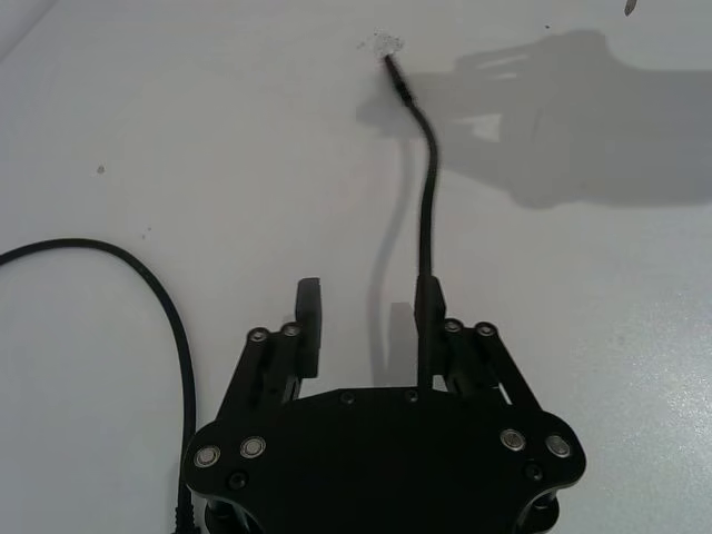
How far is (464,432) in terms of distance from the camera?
10.2 centimetres

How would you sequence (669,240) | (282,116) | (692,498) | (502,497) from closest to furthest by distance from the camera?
(502,497) < (692,498) < (669,240) < (282,116)

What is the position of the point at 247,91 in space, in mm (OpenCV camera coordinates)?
(-69, -114, 281)

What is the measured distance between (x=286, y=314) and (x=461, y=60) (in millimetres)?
188

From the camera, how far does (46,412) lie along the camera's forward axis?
0.222 m

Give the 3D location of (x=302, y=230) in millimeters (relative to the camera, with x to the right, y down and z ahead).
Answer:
(-28, -20, 232)

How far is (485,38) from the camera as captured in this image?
0.274 meters

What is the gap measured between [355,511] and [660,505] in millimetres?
143

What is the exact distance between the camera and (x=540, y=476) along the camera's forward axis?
93 mm

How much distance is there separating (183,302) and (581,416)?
196mm

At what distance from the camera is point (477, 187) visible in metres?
0.231

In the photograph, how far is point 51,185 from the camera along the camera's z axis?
0.911 ft

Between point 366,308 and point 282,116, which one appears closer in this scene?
point 366,308

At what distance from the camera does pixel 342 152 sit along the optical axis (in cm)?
24.9

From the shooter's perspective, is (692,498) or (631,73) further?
(631,73)

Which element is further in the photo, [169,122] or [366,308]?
[169,122]

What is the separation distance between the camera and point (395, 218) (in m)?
0.227

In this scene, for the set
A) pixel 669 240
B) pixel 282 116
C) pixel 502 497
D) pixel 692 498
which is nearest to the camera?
pixel 502 497

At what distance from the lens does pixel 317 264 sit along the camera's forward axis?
8.77 inches

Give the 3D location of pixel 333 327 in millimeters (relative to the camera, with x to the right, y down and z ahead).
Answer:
(-10, 28, 206)

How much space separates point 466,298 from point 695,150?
0.141 meters

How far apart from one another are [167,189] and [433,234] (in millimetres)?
159
